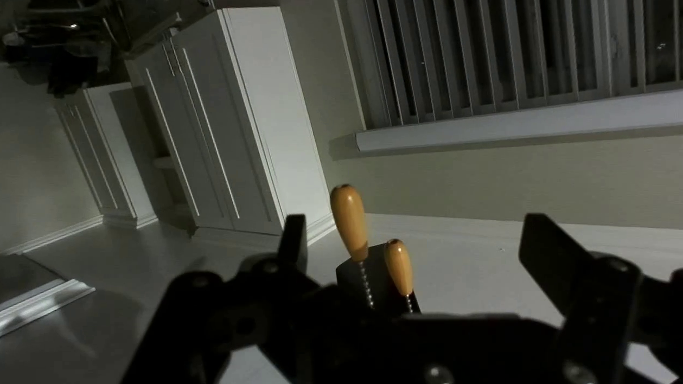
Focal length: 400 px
**Question:** How far into the scene is pixel 365,140, counting from the camera, in metres?
**Answer:** 1.79

**Question:** In terms of distance to the camera, which is greater: pixel 33,341 or pixel 172,148?
**Answer:** pixel 172,148

**Question:** Pixel 168,141 is how far from the camera, in metres?
**Answer:** 2.32

**Question:** Distance of pixel 511,62 from the lens, in metres?
**Answer:** 1.33

**Question:** please estimate depth for pixel 183,129
Give it in metres.
**Answer:** 2.20

**Question:** If I'm looking through this camera, how far away is pixel 241,90, in metres?
**Answer:** 1.75

